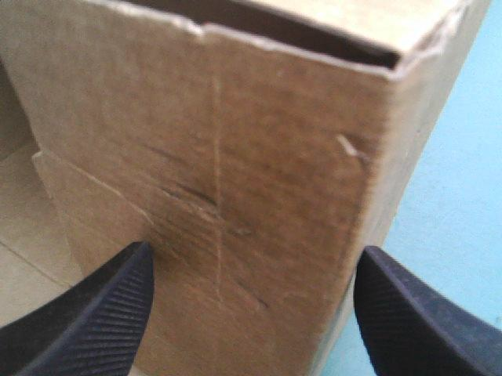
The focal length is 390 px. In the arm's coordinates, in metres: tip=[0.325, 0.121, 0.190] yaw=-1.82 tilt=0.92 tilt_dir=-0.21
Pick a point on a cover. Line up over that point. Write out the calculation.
Cover: at (274, 172)
Where the gripper would land: (254, 271)
Error right in the picture ≈ 0.005 m
Error up in the picture ≈ 0.004 m
Picture right, in the arm's axes = (cos(yaw), sin(yaw)) = (cos(-1.82), sin(-1.82)) = (-0.247, -0.969)
Picture up, in the arm's axes = (-sin(yaw), cos(yaw)) = (0.969, -0.247)
Move = error right * picture right + error up * picture up = 0.005 * (-0.247, -0.969) + 0.004 * (0.969, -0.247) = (0.003, -0.006) m
New position = tip + move = (0.325, 0.121) + (0.003, -0.006) = (0.328, 0.115) m
Distance to move = sqrt(0.003^2 + (-0.006)^2) = 0.007 m
Already lined up (within 0.02 m)? 0.007 < 0.02, so yes
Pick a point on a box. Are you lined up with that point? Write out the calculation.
Box: at (235, 141)
Where the gripper would land: (254, 271)
Error right in the picture ≈ -0.003 m
Error up in the picture ≈ 0.011 m
Picture right, in the arm's axes = (cos(yaw), sin(yaw)) = (cos(-1.82), sin(-1.82)) = (-0.247, -0.969)
Picture up, in the arm's axes = (-sin(yaw), cos(yaw)) = (0.969, -0.247)
Move = error right * picture right + error up * picture up = -0.003 * (-0.247, -0.969) + 0.011 * (0.969, -0.247) = (0.011, 0.000) m
New position = tip + move = (0.325, 0.121) + (0.011, 0.000) = (0.336, 0.121) m
Distance to move = sqrt(0.011^2 + 0.000^2) = 0.011 m
Lined up (within 0.02 m)? 0.011 < 0.02, so yes
